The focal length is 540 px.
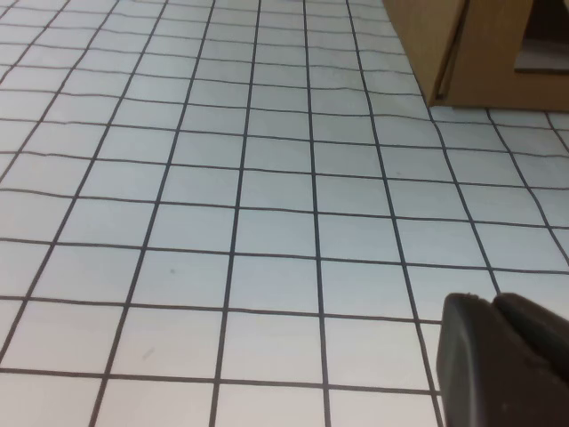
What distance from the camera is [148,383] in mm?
236

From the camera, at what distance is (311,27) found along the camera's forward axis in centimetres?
54.4

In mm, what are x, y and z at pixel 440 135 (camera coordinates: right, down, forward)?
(115, -62, 405)

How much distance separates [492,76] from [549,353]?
367 mm

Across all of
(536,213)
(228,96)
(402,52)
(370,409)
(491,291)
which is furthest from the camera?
(402,52)

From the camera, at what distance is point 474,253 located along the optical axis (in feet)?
1.019

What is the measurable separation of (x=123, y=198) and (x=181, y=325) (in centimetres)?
10.4

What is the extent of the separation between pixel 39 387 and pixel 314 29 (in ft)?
1.395

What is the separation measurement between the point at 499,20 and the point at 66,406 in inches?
14.26

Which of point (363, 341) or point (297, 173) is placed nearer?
point (363, 341)

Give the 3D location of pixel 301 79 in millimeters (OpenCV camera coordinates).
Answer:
(13, -118, 458)

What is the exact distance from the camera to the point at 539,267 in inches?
12.03

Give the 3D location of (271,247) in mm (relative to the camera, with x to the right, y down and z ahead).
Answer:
(-9, 16, 303)

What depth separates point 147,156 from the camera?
362 millimetres

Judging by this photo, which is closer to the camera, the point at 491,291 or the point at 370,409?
the point at 370,409

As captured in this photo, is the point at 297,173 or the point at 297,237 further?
the point at 297,173

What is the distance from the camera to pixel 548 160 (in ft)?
1.275

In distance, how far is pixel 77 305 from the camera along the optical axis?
26.5 cm

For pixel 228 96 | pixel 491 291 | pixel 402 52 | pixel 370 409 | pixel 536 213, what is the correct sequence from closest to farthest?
pixel 370 409, pixel 491 291, pixel 536 213, pixel 228 96, pixel 402 52

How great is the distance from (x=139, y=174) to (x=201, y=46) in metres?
0.197

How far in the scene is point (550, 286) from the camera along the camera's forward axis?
0.295 metres

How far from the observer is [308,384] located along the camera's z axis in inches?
9.45
